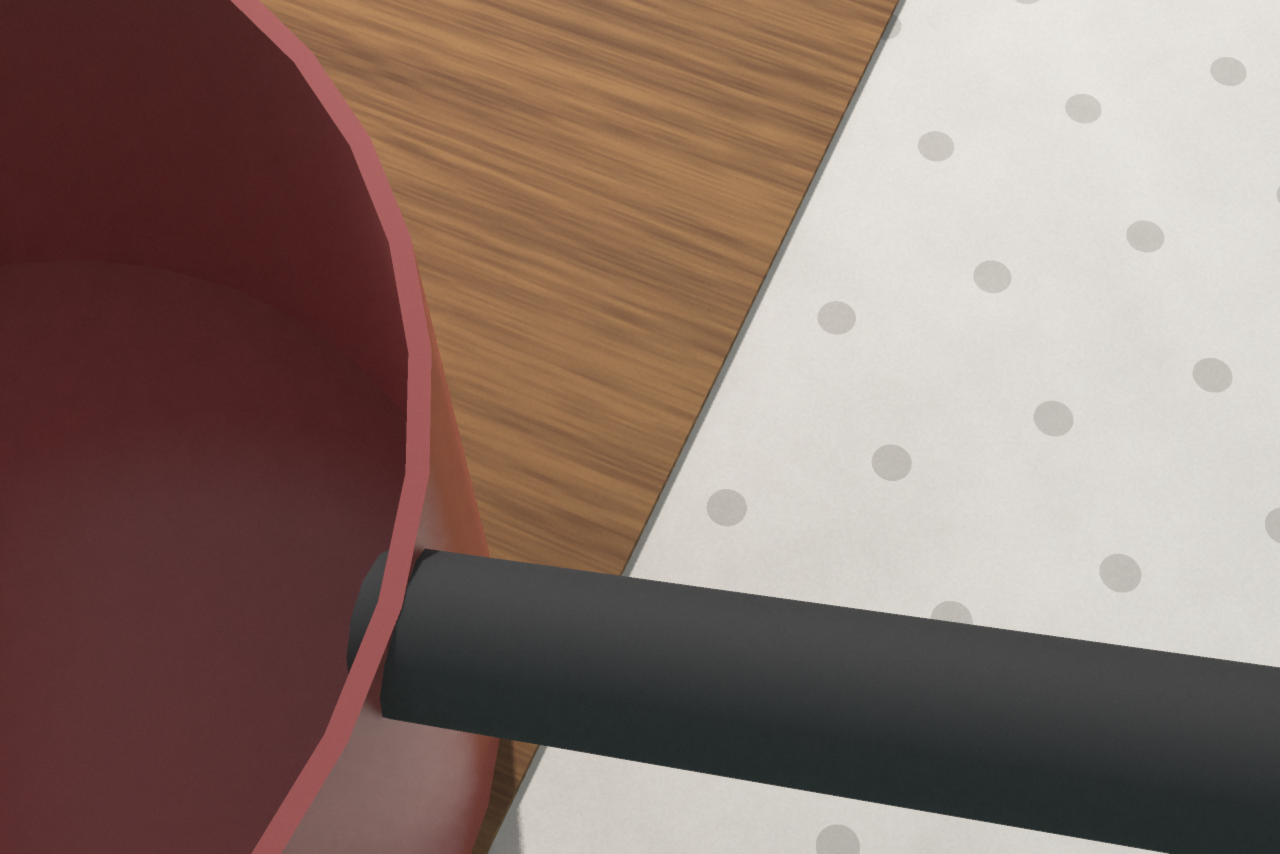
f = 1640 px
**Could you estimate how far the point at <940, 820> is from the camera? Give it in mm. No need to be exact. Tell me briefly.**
Around 300 mm.

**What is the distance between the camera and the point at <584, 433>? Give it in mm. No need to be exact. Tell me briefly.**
Roughly 332 mm from the viewpoint.

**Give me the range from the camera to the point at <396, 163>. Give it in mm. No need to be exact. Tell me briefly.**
The point at <396, 163> sits about 361 mm away.

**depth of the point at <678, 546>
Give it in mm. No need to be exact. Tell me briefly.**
324 mm.

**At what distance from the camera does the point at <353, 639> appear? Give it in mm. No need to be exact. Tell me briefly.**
About 197 mm.

